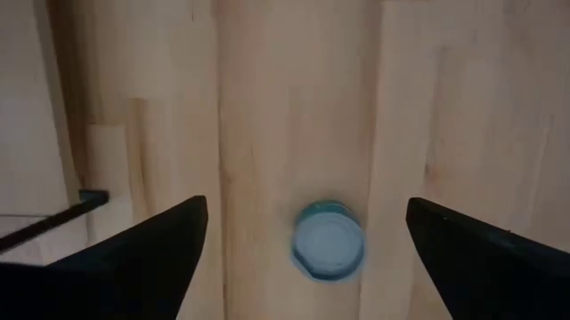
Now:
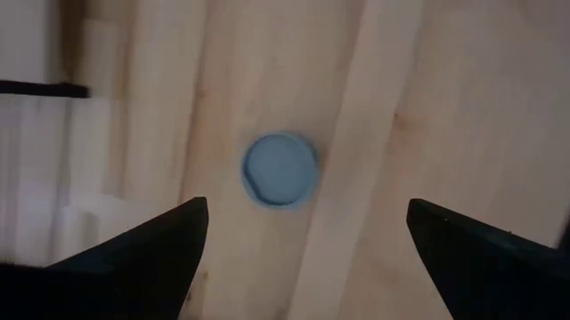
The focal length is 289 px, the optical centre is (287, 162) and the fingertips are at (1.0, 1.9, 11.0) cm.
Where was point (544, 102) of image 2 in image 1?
out of view
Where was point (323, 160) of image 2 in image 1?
[364, 223]
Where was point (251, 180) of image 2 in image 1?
[303, 261]
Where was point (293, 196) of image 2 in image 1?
[347, 267]
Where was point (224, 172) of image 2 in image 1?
[268, 252]
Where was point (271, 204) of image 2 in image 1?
[326, 279]
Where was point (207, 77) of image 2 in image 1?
[231, 160]
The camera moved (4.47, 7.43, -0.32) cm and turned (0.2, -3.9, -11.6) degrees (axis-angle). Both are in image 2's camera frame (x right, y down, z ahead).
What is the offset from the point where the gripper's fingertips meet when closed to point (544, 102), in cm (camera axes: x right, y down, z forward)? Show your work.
Same point in image 1: out of view, so can't triangulate
Depth by eye: about 23.4 cm
Right of the camera: about 21.1 cm
Down from the camera: about -4.9 cm
Offset = (right, down, depth) - fingertips = (21.1, -4.9, 23.4) - (1.0, 1.9, 11.0) = (20.1, -6.8, 12.4) cm
If I closed now, would that point be between the fingertips? no
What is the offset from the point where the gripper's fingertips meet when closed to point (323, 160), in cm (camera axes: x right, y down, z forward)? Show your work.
Same point in image 1: (364, 223)
Lens distortion: small
Without the rotation = (364, 223) rotated by (-0.2, 3.9, 11.6) degrees = (371, 242)
Shift in y = 242 - 160 = 82 px
Pixels from centre = 242 - 162 = 80 px
Depth = (focal length * move down - pixels from centre * move ahead) / shift = (289 * 7.43 - 80 * (-0.32)) / 82 = (2147.27 - (-25.6)) / 82 = 2172.87 / 82 = 26.5 cm
Right of the camera = (x - centre x) * depth / focal length = (323 - 287) * 26.5 / 289 = 3.3 cm
Down from the camera = (y - centre y) * depth / focal length = (160 - 162) * 26.5 / 289 = -0.2 cm
Offset = (right, down, depth) - fingertips = (3.3, -0.2, 26.5) - (1.0, 1.9, 11.0) = (2.3, -2.1, 15.5) cm
If I closed now, would that point be between the fingertips? no
